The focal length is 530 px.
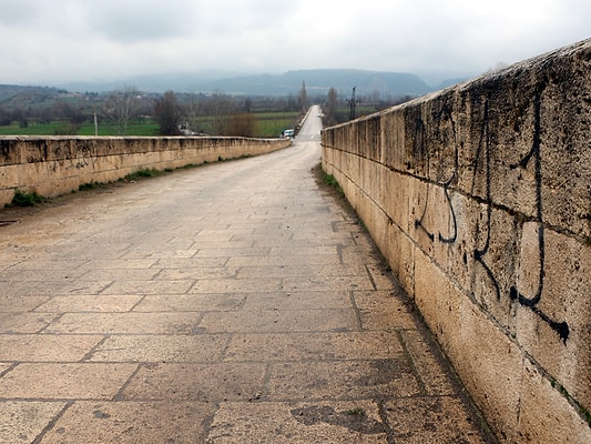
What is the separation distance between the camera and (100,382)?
2.71 meters

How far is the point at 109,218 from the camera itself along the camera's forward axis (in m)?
7.90

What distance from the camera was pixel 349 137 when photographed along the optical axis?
340 inches

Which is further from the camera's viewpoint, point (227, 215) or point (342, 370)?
point (227, 215)

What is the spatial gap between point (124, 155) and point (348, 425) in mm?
12033

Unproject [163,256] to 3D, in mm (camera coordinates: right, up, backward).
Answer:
(-1359, -360, -5444)

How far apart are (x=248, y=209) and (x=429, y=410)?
673 cm

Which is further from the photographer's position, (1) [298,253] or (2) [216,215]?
(2) [216,215]

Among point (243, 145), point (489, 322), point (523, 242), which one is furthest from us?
point (243, 145)

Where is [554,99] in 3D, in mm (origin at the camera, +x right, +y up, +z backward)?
(806, 381, -1621)

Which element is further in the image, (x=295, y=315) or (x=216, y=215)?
(x=216, y=215)

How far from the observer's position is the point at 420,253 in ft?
11.5

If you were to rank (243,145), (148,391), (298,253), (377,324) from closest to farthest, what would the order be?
(148,391)
(377,324)
(298,253)
(243,145)

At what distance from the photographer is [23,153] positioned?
8.67 m

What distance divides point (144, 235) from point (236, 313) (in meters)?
3.23

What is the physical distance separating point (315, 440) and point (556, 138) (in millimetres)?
1480

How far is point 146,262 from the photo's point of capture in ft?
17.0

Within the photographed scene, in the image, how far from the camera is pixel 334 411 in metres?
2.39

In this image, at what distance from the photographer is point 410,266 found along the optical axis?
3829 mm

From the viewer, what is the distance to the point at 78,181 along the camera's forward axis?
10743 millimetres

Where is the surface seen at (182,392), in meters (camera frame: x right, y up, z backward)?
(-0.56, -0.84, -2.60)

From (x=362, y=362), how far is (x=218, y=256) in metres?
2.81

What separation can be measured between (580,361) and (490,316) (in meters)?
0.73
